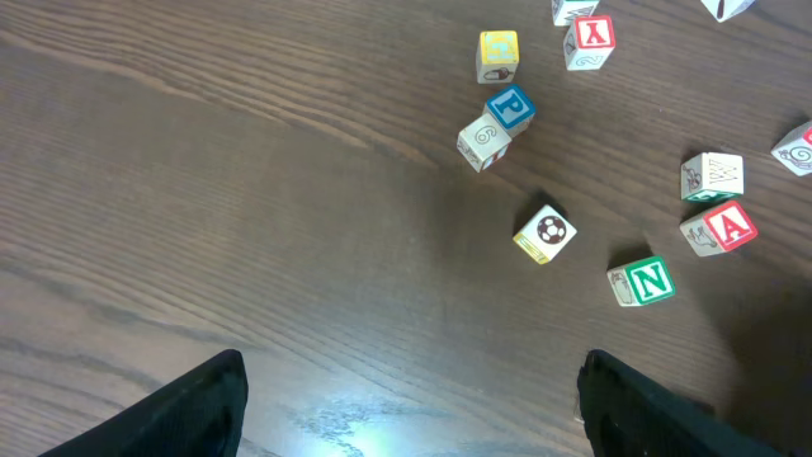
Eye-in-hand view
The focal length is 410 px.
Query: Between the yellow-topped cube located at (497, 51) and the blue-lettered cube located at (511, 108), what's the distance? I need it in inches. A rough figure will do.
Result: 2
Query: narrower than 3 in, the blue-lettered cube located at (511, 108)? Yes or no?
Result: yes
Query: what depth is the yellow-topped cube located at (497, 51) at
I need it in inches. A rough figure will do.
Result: 13
